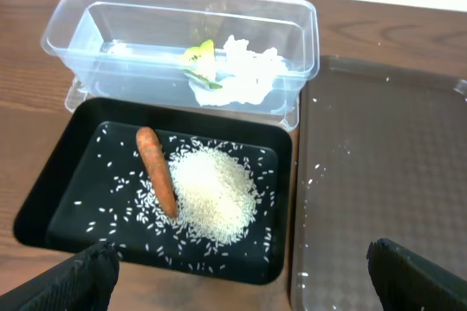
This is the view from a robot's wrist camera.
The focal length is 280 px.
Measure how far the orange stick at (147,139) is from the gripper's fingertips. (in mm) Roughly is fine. 278 mm
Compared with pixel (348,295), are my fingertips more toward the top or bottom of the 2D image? top
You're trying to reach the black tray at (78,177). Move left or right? left
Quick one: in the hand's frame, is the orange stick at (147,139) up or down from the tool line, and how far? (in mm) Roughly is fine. down by 61 mm
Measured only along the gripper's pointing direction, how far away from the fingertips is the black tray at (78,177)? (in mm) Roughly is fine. 222 mm
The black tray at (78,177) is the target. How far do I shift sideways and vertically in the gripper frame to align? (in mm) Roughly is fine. left by 197 mm, then down by 102 mm
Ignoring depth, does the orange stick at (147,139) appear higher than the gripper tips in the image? yes
